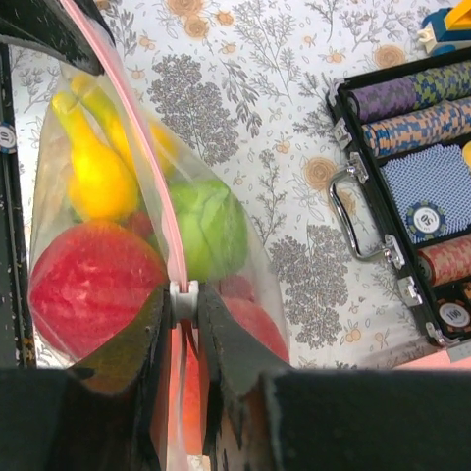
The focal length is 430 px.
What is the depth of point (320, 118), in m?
0.50
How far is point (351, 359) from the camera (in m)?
0.43
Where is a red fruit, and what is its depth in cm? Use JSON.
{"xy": [98, 274], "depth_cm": 20.5}
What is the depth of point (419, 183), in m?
0.45
